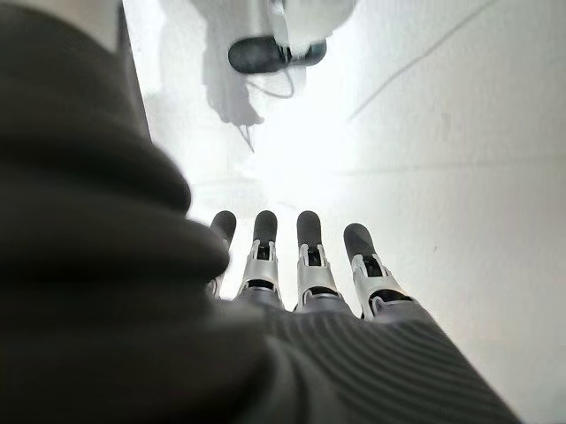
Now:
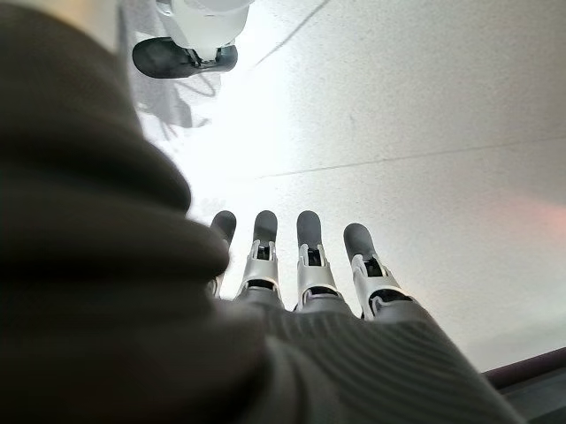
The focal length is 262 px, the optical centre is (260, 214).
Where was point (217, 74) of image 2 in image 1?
[304, 70]
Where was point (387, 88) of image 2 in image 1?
[491, 84]
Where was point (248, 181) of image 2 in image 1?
[322, 176]
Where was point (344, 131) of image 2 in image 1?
[434, 129]
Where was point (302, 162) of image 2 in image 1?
[382, 160]
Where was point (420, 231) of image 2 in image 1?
[514, 248]
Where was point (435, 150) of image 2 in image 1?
[543, 157]
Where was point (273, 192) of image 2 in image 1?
[346, 189]
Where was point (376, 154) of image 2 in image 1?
[469, 156]
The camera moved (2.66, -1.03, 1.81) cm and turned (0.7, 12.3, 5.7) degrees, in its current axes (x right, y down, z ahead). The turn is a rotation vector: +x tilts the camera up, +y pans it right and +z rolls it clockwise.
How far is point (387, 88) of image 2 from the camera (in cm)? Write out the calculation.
Same point in image 1: (491, 84)
Lens distortion: small
Corrected for the turn = (491, 84) rotated by (-0.7, -12.3, -5.7) degrees = (394, 89)
Shift in x = 394 - 387 = 7 px, too small to triangulate
Depth ≈ 54.0 cm
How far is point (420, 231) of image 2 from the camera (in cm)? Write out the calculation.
Same point in image 1: (514, 248)
Lens distortion: small
Corrected for the turn = (514, 248) rotated by (-0.7, -12.3, -5.7) degrees = (425, 227)
Shift in x = 425 - 420 = 5 px, too small to triangulate
Depth ≈ 63.6 cm
